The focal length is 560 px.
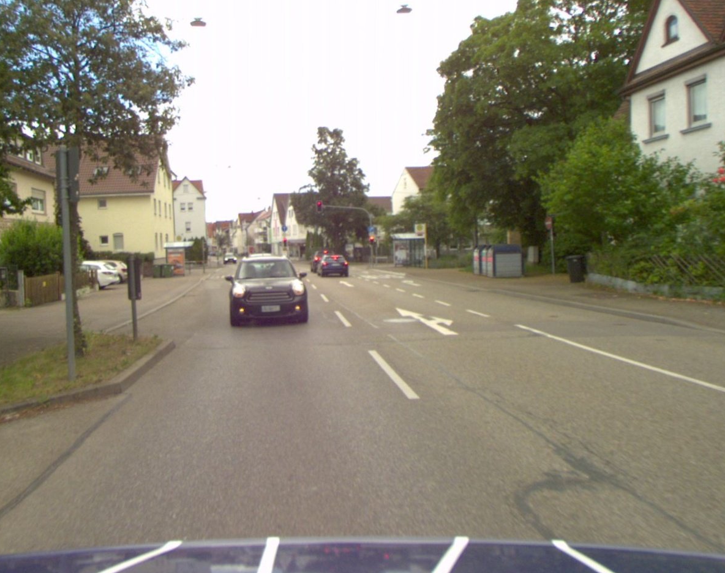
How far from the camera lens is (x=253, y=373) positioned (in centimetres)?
789

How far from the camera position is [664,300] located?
16.0 meters

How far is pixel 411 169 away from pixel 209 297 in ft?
202

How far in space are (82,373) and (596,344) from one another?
343 inches

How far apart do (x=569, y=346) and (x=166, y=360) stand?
7.04 metres

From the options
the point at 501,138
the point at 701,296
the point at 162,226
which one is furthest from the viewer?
the point at 162,226

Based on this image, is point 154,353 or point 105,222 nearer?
point 154,353

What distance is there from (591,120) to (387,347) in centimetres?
1889

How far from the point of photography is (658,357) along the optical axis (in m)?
9.72

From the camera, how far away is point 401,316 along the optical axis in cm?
1478

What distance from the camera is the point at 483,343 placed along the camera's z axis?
10.8m

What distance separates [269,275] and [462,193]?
21861 millimetres

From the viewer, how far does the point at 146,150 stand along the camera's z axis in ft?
26.0

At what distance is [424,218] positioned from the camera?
1880 inches

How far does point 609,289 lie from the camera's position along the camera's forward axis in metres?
20.0

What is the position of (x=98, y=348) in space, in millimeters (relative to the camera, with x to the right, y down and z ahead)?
(-4671, 1076, 9195)

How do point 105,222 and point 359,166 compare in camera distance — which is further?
point 359,166

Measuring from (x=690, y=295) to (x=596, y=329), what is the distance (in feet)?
11.3

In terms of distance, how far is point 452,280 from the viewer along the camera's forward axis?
30.2 m

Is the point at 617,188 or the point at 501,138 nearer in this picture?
the point at 617,188

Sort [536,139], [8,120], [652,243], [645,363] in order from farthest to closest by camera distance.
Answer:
1. [536,139]
2. [652,243]
3. [645,363]
4. [8,120]

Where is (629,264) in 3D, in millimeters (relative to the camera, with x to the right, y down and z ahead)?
(7347, -687, 17421)

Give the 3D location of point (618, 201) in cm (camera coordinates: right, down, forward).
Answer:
(718, -254, 1756)
